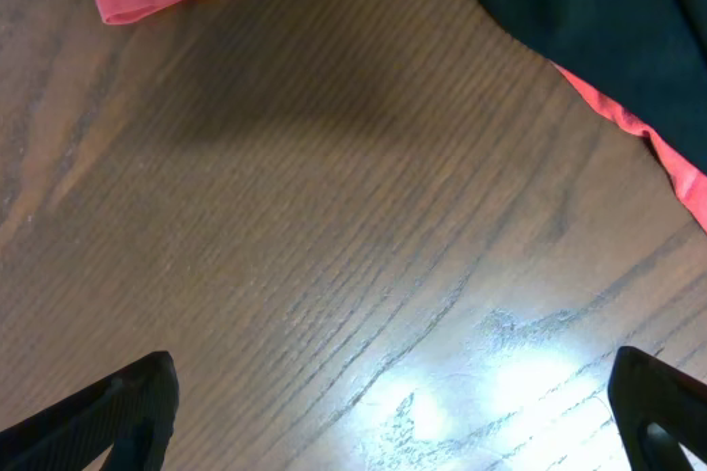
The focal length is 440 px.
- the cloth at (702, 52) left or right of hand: right
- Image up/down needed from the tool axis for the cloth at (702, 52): up
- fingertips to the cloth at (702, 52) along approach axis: 12 centimeters
